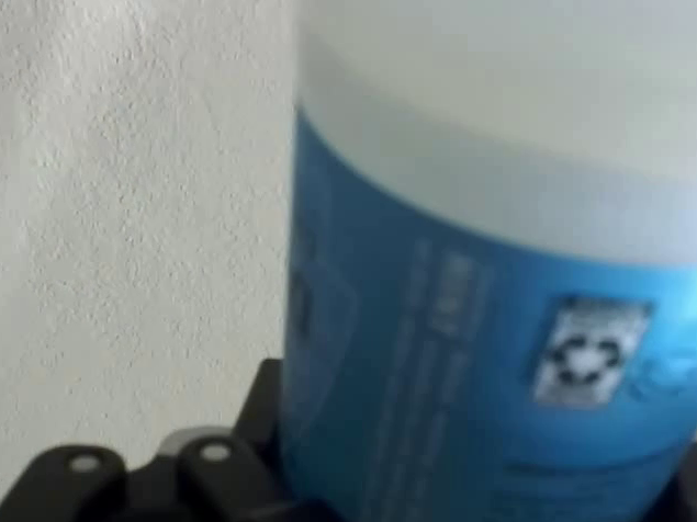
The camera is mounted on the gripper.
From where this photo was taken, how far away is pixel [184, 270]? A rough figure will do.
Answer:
~52 centimeters
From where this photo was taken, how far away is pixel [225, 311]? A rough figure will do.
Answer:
~55 centimeters
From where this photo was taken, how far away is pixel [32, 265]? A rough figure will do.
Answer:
~50 centimeters
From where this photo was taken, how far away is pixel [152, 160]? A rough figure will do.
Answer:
~47 centimeters
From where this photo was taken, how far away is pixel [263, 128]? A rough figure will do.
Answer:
~47 centimeters
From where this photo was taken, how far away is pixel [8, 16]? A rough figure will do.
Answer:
~41 centimeters
